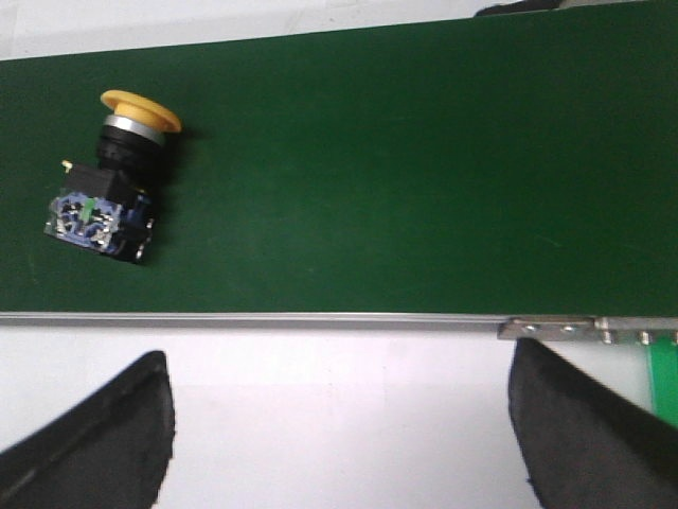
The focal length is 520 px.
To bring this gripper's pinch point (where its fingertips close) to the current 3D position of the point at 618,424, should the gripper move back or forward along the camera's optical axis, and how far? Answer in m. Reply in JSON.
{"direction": "back", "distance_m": 0.038}

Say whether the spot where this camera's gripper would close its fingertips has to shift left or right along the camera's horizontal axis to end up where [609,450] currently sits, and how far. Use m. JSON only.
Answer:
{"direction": "right", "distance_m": 0.038}

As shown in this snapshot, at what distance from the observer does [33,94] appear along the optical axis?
0.988 ft

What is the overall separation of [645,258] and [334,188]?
141 millimetres

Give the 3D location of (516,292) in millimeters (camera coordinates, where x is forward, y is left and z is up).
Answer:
(229, -79, -22)

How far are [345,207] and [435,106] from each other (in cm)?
6.7

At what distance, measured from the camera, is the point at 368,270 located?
0.24 meters

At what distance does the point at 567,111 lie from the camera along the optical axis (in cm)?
24.7

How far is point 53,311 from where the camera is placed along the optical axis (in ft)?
0.87

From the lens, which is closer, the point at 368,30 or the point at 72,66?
the point at 368,30

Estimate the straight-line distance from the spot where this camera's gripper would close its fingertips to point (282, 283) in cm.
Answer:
13.5

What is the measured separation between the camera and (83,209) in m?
0.24

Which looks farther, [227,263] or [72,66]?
[72,66]

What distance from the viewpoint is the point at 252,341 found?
0.32 meters

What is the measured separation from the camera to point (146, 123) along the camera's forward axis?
0.25 meters

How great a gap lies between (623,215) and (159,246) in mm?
218

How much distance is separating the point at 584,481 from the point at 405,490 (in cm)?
21.7

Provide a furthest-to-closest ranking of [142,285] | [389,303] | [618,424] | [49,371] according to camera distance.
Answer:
1. [49,371]
2. [142,285]
3. [389,303]
4. [618,424]

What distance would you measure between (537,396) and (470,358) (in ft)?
0.65

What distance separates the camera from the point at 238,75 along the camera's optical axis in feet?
0.93

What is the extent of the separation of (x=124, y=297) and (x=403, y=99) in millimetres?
171

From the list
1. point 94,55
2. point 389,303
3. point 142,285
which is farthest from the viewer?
point 94,55

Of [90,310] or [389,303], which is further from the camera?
[90,310]

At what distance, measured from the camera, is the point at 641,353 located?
281 mm

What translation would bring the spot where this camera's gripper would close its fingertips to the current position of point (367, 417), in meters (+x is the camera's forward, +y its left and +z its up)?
(0.178, -0.015, -0.066)

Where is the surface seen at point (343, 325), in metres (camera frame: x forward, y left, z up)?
(0.307, -0.005, -0.049)

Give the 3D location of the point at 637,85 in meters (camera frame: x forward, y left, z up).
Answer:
(0.245, -0.140, 0.073)
